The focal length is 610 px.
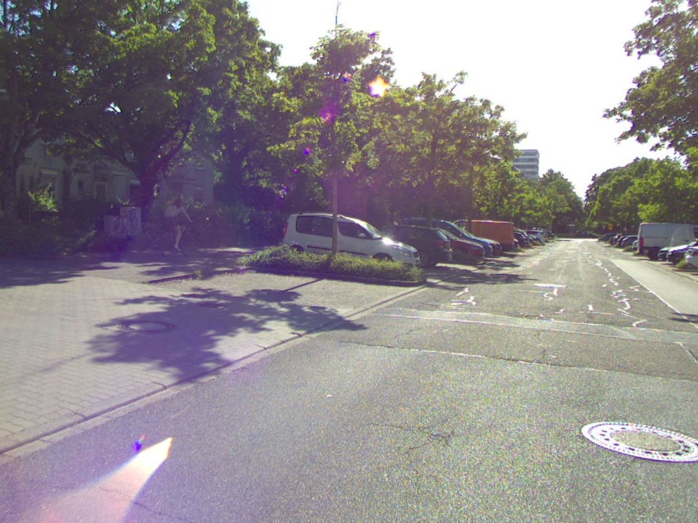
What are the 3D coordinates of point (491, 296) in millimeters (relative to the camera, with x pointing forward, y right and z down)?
(13304, 2870, 668)

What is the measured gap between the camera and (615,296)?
14.1 m

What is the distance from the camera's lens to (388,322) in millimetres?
9134

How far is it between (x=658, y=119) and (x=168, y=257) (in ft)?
44.1

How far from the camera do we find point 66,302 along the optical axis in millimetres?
8725

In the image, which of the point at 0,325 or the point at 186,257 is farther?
the point at 186,257

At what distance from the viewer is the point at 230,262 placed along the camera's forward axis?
654 inches

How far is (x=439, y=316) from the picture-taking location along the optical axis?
1005 cm

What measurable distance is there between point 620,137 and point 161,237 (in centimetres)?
1310

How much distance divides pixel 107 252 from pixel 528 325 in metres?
12.0

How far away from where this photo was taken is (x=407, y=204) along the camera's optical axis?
57487 millimetres

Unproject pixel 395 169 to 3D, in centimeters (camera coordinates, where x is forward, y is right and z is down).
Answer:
(2436, 174, -348)

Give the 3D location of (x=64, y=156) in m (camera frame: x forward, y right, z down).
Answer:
(29.52, -14.51, -5.15)

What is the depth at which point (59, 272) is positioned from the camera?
12.1 m

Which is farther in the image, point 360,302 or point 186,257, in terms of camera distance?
point 186,257

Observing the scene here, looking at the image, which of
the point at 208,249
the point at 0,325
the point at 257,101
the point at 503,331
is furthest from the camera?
the point at 257,101

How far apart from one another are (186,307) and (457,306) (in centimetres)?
491

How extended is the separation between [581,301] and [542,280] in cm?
487

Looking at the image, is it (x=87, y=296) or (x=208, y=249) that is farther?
(x=208, y=249)

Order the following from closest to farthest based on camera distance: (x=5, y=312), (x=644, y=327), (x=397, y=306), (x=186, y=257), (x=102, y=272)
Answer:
1. (x=5, y=312)
2. (x=644, y=327)
3. (x=397, y=306)
4. (x=102, y=272)
5. (x=186, y=257)

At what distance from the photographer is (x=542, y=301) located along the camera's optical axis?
1260 cm

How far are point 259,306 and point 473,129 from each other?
59.3ft

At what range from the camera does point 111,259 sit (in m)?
15.1
